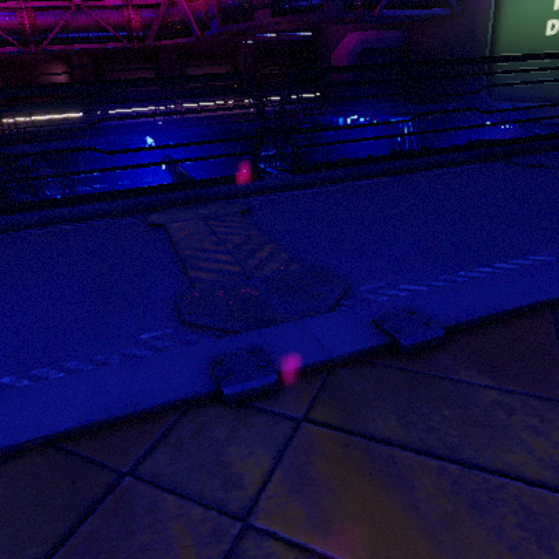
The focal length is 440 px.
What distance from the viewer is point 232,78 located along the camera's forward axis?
16.3 feet

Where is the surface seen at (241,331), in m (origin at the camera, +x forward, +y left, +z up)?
(2.41, 0.21, -0.28)

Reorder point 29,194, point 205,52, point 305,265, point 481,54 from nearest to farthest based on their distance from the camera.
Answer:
1. point 305,265
2. point 29,194
3. point 481,54
4. point 205,52

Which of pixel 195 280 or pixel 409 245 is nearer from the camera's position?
pixel 195 280

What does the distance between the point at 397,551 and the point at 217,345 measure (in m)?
1.12

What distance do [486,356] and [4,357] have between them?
7.86ft

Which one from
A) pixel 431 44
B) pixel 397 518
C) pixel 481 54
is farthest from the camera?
pixel 431 44

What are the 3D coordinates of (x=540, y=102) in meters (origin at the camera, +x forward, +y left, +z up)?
(16.12, -9.53, 6.52)

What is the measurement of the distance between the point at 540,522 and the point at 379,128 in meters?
20.1

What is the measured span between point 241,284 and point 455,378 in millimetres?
1514

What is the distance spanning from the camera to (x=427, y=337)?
2.01 meters

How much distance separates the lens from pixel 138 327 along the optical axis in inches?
100

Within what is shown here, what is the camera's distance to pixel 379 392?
1771mm

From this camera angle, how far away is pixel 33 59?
2386 centimetres

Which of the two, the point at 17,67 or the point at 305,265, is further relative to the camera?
the point at 17,67

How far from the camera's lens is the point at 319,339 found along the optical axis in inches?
81.2

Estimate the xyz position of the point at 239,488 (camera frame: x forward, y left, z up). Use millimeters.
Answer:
(1392, 126, -642)

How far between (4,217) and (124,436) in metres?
3.97

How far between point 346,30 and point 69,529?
2914cm

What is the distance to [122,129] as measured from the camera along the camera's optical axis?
18.6 meters

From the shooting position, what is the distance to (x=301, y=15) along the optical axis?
17.3 metres

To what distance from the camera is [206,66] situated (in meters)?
27.4
